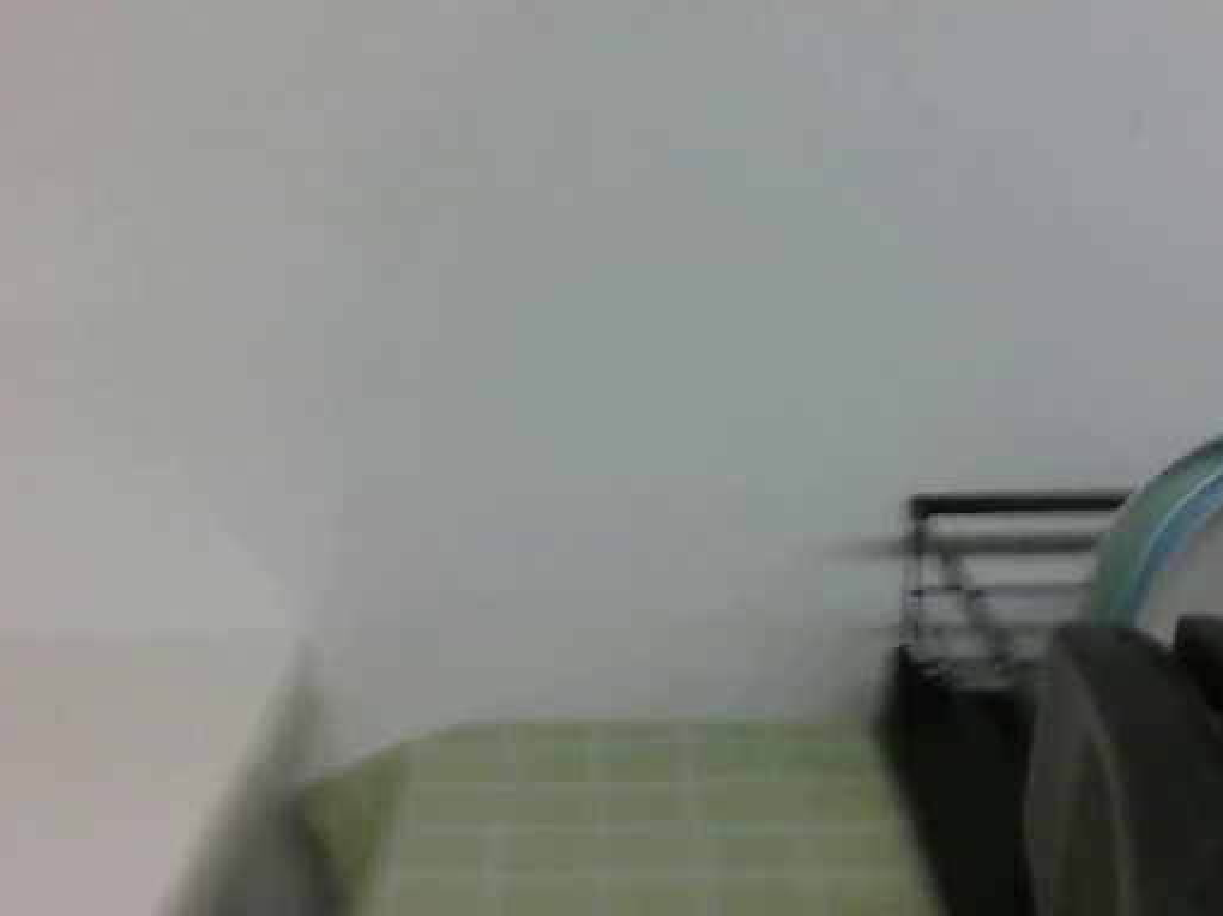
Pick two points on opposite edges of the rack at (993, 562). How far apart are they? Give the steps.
Real size ≈ 21.4 cm
Opposite edges: (930, 868), (1019, 492)
Apparent size = √((1019 − 930)² + (868 − 492)²) = 386 px
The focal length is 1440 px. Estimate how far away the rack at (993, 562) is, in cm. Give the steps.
Distance = focal length × real size / apparent size = 1440 × 21.4 / 386 = 79.8 cm
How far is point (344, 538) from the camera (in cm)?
83.3
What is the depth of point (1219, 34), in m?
0.75
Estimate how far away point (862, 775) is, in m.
0.82
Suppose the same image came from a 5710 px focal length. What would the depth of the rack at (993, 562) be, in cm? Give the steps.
Distance = focal length × real size / apparent size = 5710 × 21.4 / 386 = 316.6 cm
